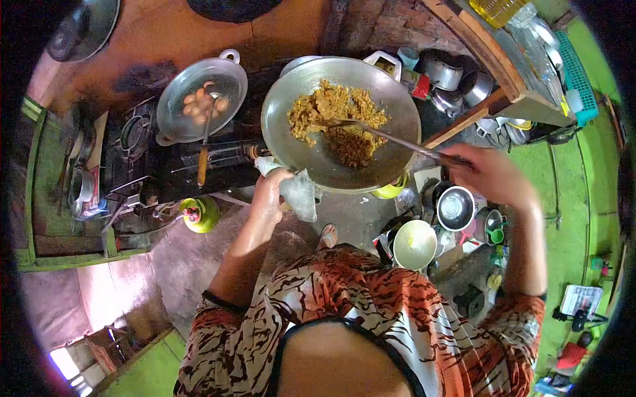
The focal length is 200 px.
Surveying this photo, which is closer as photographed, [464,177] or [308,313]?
[308,313]

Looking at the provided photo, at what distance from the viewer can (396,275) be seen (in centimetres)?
25.2

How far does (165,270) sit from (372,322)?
5.443 feet

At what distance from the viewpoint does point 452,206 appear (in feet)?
4.32

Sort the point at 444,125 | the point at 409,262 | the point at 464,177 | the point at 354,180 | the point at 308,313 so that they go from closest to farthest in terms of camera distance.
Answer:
the point at 308,313 < the point at 464,177 < the point at 354,180 < the point at 444,125 < the point at 409,262

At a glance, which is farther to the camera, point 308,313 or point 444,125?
point 444,125

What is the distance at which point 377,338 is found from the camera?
16.5 centimetres

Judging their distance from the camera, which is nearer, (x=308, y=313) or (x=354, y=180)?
(x=308, y=313)

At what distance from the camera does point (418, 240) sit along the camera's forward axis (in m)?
1.31

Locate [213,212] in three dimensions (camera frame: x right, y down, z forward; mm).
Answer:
(-748, 129, 1259)

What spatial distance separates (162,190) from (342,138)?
76.8cm

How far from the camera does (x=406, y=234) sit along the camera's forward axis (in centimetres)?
131.3

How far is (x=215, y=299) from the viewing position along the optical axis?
31.0cm

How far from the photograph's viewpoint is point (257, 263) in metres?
0.36

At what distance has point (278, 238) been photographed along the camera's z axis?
1.32m

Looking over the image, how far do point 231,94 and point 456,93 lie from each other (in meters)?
1.14

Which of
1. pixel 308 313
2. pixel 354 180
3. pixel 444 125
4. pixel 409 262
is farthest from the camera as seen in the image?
pixel 409 262

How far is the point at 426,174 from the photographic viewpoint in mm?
1593

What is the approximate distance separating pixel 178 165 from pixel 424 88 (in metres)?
1.08

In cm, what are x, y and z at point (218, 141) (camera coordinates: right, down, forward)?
(-37.8, -19.2, 65.4)

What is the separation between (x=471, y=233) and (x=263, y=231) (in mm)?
1936

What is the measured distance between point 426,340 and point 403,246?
1276 millimetres

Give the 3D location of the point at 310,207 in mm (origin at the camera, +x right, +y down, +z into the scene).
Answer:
(-22, 24, 368)
